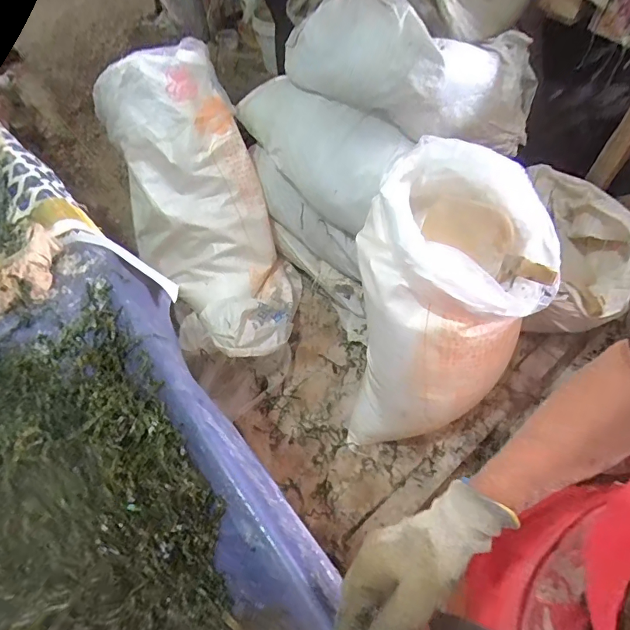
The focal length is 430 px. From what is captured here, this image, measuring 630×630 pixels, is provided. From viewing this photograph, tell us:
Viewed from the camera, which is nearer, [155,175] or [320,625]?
[320,625]

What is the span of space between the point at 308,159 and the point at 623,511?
3.427ft

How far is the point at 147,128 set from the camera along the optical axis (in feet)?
3.504

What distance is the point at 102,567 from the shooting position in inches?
15.18

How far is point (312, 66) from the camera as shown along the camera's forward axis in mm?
1109

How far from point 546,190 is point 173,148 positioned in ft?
3.403

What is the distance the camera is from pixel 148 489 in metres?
0.428

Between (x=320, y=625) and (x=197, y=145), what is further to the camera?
(x=197, y=145)

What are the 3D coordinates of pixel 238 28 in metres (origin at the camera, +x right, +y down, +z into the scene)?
(-0.425, -1.598, 2.416)

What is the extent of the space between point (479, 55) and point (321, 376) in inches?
34.59

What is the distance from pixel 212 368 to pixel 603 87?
1.876m

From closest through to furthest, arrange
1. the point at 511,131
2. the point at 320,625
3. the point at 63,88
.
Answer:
the point at 320,625 → the point at 511,131 → the point at 63,88

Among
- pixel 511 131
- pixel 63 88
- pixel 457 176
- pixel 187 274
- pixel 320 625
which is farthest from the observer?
pixel 63 88

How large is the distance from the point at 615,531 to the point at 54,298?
0.617 metres

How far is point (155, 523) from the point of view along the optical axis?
1.381 ft

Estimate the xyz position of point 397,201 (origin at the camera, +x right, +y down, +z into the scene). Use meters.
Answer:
(0.162, -0.222, 0.850)

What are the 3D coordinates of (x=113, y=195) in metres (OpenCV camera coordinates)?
(-0.882, -0.523, 1.898)

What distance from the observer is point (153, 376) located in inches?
19.99

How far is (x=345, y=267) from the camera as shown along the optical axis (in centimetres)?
119.0

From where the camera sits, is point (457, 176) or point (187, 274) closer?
point (457, 176)

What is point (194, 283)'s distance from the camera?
122.1 centimetres

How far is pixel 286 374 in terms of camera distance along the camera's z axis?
1266mm

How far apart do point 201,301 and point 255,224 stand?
0.877ft
